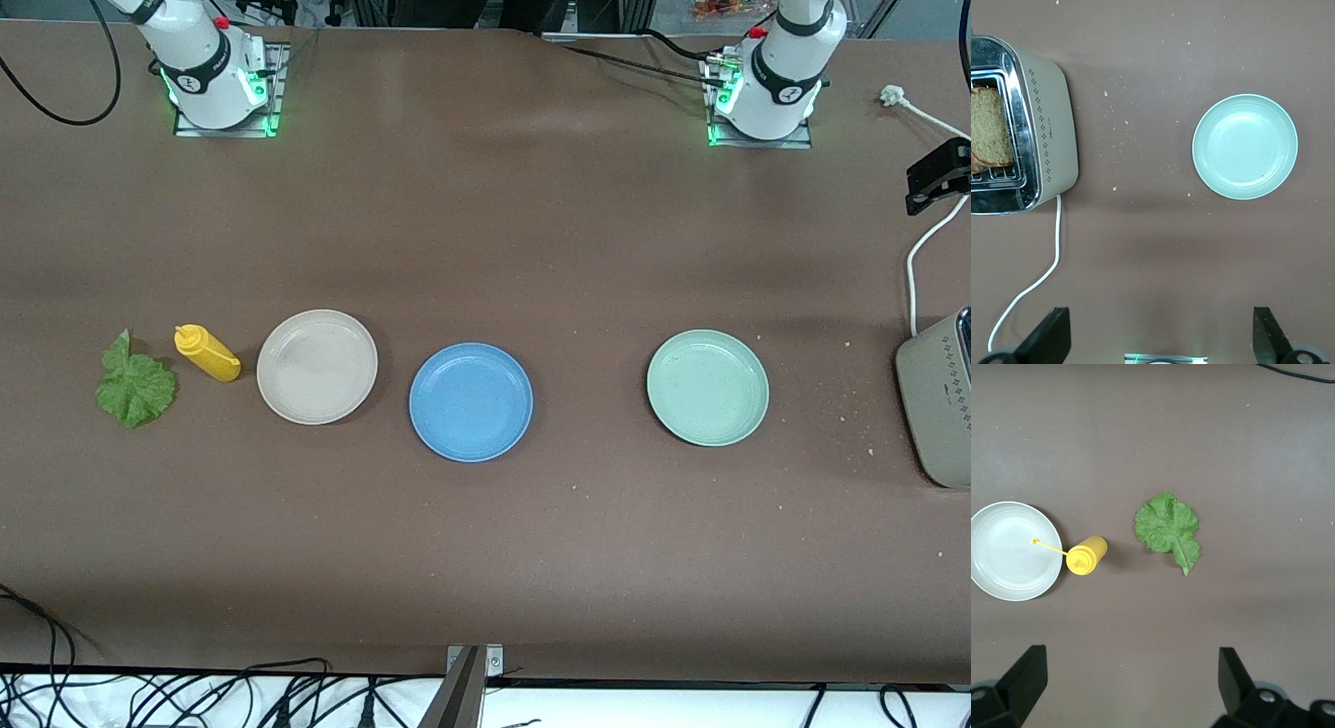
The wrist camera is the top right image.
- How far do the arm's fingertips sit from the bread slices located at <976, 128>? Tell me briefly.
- The gap is 15.1 in.
